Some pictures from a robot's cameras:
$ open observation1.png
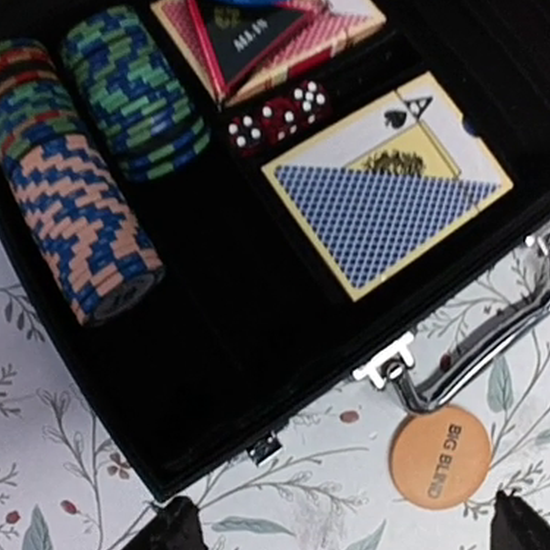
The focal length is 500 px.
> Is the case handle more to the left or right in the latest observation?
Right.
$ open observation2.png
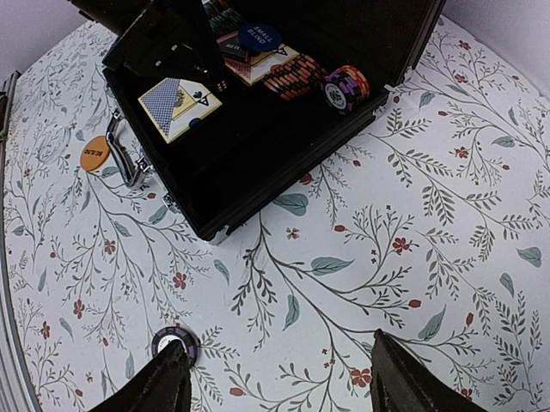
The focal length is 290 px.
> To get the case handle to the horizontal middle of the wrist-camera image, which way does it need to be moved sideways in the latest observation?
Right.
